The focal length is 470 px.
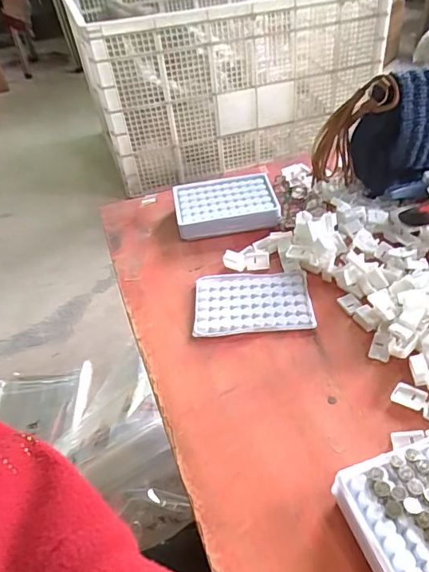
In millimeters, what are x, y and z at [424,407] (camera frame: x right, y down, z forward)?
(183, 106, 385)

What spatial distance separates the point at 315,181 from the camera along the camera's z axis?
2.199 feet

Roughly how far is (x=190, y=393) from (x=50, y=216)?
148.3 centimetres

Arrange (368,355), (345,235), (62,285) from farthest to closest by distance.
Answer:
(62,285) → (345,235) → (368,355)

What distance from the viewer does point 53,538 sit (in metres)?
0.239

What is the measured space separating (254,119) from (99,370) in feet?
3.498

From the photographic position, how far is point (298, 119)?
5.971 ft

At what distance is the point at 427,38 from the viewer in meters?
2.289

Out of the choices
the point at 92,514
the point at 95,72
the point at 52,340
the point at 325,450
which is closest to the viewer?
the point at 92,514

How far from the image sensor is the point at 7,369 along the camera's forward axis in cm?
120.0

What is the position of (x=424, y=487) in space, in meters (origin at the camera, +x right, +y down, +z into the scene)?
(0.148, 0.142, 0.305)

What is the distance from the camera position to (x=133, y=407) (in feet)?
2.926

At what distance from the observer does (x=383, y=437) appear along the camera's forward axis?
1.227 ft

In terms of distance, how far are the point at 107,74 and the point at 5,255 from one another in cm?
63.0

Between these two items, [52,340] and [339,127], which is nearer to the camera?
[339,127]

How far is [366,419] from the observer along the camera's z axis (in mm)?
392

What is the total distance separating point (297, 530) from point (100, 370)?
90.9 centimetres

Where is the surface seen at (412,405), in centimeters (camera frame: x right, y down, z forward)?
(17.3, 10.5, 38.9)

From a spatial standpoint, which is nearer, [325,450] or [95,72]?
[325,450]

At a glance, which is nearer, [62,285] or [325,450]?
[325,450]

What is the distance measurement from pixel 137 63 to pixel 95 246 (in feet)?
1.899

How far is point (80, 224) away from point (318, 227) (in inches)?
51.38

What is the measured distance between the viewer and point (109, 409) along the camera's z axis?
0.929 metres
